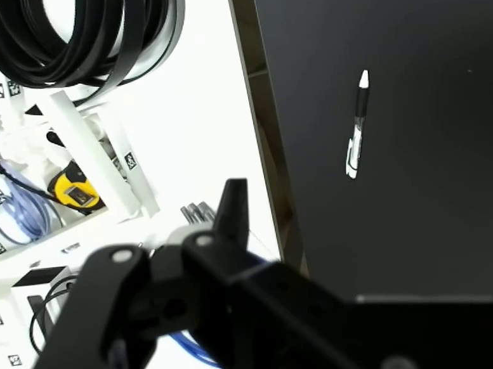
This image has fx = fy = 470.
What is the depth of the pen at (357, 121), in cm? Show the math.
Real span ≈ 13.2 cm
Endpoints: (350, 177), (365, 70)
Span in pixels = √((365 - 350)² + (177 - 70)²) = 108 px
Distance from the camera = focal length · real span / span in pixels = 470 · 13.2 / 108 = 57.4 cm
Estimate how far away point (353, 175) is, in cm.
56.6
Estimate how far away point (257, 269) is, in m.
0.10
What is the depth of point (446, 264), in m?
0.59
